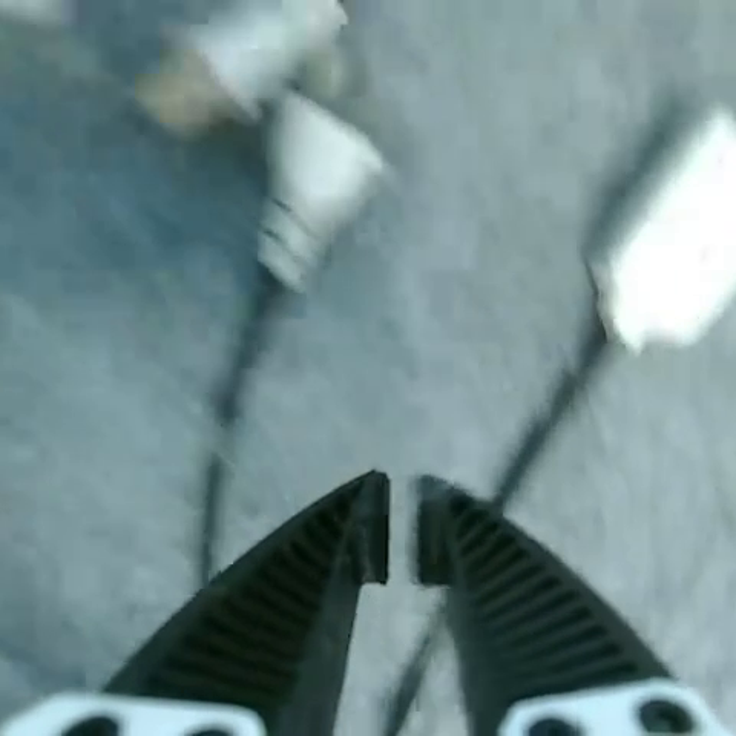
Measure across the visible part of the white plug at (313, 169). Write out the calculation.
True size ≈ 4.1 cm
Opposite edges: (259, 255), (343, 122)
Apparent size = √((343 - 259)² + (255 - 122)²) = 157 px
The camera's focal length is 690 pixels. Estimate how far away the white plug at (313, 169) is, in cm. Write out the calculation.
Depth = focal length · true size / apparent size = 690 · 4.1 / 157 = 18.0 cm
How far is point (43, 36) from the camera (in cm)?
16.6
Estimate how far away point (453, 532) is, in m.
0.114
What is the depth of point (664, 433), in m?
0.203
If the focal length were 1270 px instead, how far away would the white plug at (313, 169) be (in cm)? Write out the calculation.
Depth = focal length · true size / apparent size = 1270 · 4.1 / 157 = 33.2 cm
